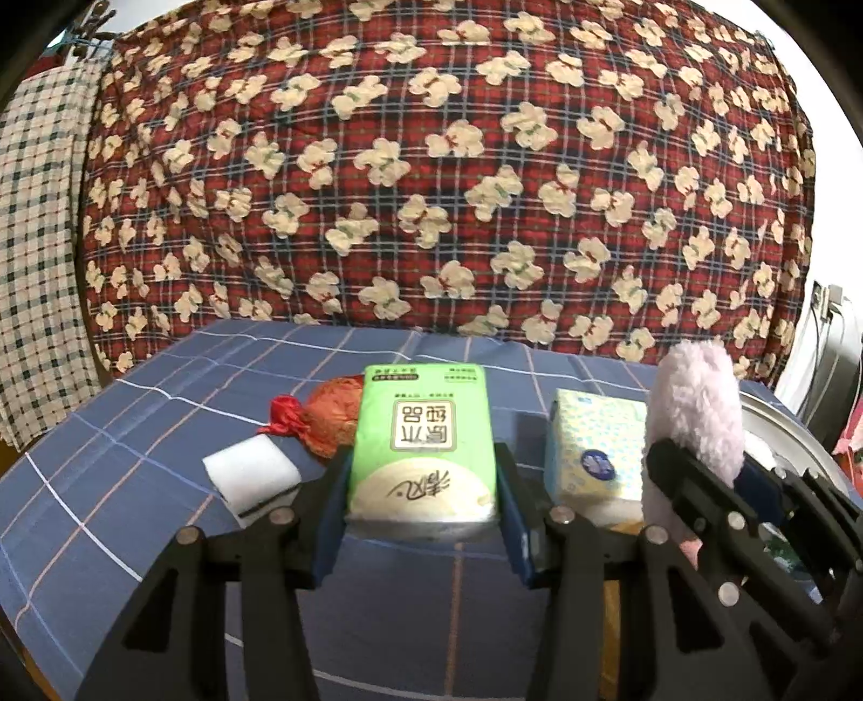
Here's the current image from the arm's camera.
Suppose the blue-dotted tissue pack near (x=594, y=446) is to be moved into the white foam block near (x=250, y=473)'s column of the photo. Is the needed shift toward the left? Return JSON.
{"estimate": "yes"}

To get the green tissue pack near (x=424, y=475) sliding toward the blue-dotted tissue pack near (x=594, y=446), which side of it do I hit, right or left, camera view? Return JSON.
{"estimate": "left"}

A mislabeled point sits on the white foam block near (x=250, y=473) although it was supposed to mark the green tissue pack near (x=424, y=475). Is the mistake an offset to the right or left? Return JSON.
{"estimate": "left"}

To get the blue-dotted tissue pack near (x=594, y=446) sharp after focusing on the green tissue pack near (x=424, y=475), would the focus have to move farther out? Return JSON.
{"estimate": "yes"}

